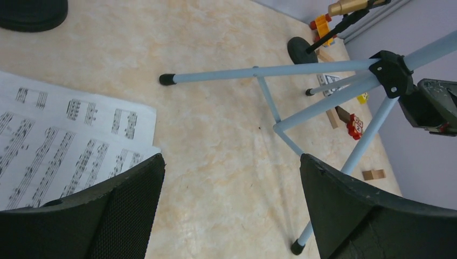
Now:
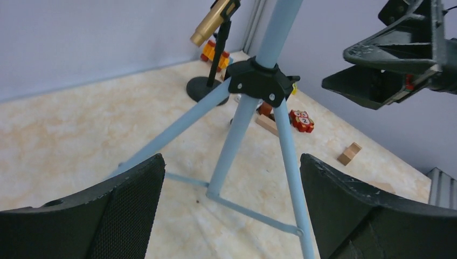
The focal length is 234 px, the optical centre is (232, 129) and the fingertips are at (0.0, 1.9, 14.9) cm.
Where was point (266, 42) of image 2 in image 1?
[422, 52]
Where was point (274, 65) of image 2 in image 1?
[412, 70]
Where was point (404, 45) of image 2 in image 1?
out of view
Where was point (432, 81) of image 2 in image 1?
out of view
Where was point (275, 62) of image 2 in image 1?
[413, 69]
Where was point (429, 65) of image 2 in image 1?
out of view
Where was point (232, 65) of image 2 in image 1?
[386, 51]
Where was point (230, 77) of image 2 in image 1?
[380, 59]
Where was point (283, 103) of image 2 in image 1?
[396, 98]
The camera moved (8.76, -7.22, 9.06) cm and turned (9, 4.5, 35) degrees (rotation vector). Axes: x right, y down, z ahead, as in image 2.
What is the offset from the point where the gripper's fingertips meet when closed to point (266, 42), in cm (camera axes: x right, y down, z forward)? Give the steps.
In image 1: (422, 52)
Lens distortion: small
Corrected for the turn = (422, 52) rotated by (-9, -4.5, -35) degrees = (325, 13)
Disparity in x = 325 − 266 = 59 px
Pixels from centre = 325 − 232 = 93 px
Depth = (focal length × move right − pixels from centre × move ahead) / disparity = (234 × 8.76 − 93 × 9.06) / 59 = (2049.84 − 842.58) / 59 = 1207.26 / 59 = 20.5 cm
Right of the camera = (x − centre x) × depth / focal length = (266 − 232) × 20.5 / 234 = 3.0 cm
Down from the camera = (y − centre y) × depth / focal length = (42 − 129) × 20.5 / 234 = -7.6 cm
From the fingertips = (right, down, depth) − fingertips = (3.0, -7.6, 20.5) − (0.0, 1.9, 14.9) = (3.0, -9.5, 5.6) cm
Between the fingers? no
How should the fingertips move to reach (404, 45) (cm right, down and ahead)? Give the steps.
In image 1: out of view, so can't triangulate
Estimated depth ≈ 23.5 cm
Right of the camera ≈ 17.6 cm
Down from the camera ≈ -8.6 cm
From the fingertips = (right, down, depth) − fingertips = (17.6, -8.6, 23.5) − (0.0, 1.9, 14.9) = (17.6, -10.5, 8.6) cm
Between the fingers? no
